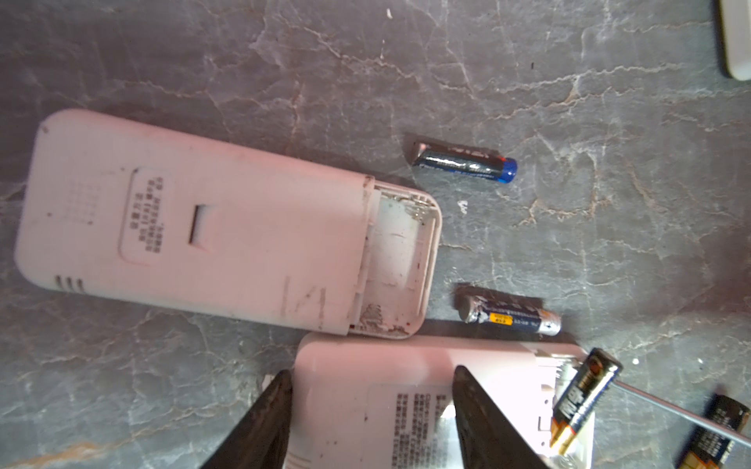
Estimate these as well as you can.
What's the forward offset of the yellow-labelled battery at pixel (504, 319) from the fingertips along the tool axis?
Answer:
Around 0.019 m to go.
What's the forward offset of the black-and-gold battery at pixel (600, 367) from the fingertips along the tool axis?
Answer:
Around 0.009 m to go.
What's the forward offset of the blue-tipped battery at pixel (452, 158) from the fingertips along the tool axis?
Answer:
Around 0.042 m to go.
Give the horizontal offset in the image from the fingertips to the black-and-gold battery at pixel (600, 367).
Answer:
Something like 0.093 m to the right.
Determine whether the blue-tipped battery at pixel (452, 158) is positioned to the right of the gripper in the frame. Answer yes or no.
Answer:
yes
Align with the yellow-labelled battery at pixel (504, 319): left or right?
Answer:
Right!
